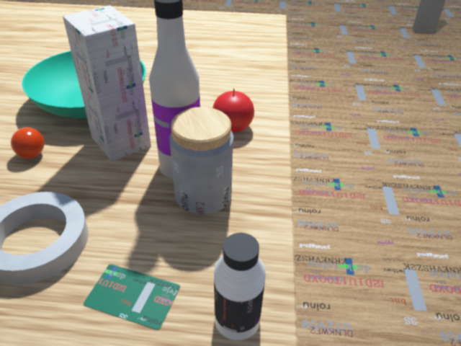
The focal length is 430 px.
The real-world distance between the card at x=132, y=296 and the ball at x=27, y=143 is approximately 27.7 centimeters.
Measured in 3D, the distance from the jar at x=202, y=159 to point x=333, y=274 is 101.4 centimeters.
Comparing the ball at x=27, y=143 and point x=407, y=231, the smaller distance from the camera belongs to the ball at x=27, y=143.
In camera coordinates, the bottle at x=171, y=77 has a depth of 48.4 centimeters.
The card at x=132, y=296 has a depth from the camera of 44.5 centimeters.
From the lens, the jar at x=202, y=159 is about 46.8 centimeters away.
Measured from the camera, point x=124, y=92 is 55.6 centimeters away.
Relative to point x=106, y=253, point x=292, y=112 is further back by 155.2 centimeters.
